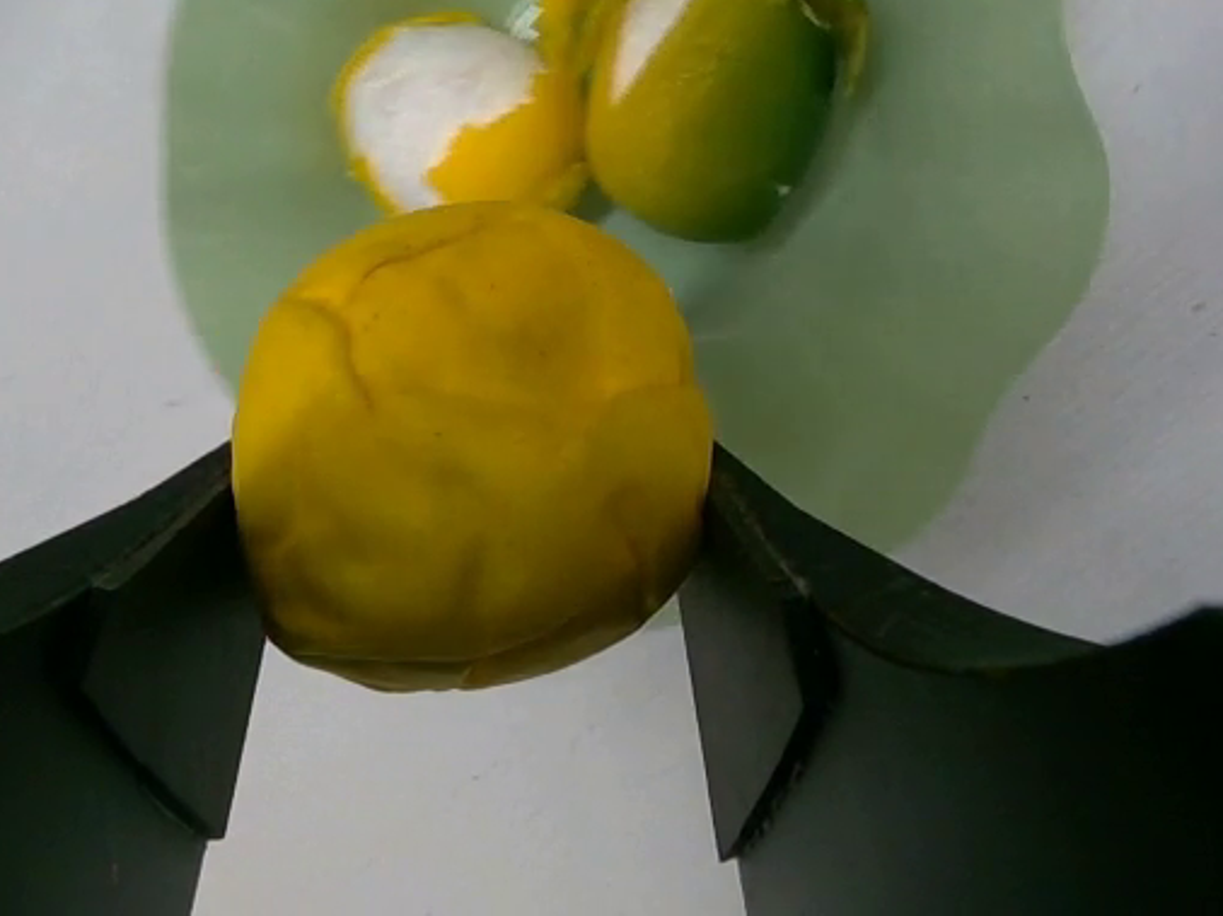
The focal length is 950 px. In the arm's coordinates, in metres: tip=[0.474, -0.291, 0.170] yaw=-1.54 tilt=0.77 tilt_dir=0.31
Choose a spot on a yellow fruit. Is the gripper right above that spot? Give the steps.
Yellow fruit: pixel (472, 431)
Going straight down, the gripper lands at: (476, 451)
Error right in the picture ≈ 0.012 m
Error up in the picture ≈ 0.014 m
Picture right, in the arm's axes = (cos(yaw), sin(yaw)) = (cos(-1.54), sin(-1.54)) = (0.031, -1.000)
Picture up, in the arm's axes = (-sin(yaw), cos(yaw)) = (1.000, 0.031)
Move = error right · picture right + error up · picture up = 0.012 · (0.031, -1.000) + 0.014 · (1.000, 0.031) = (0.014, -0.012) m
Target = tip + move = (0.474, -0.291) + (0.014, -0.012) = (0.488, -0.303) m
Length of the move = √(0.014² + (-0.012)²) = 0.018 m
Lined up (within 0.02 m)? 0.018 < 0.02, so yes
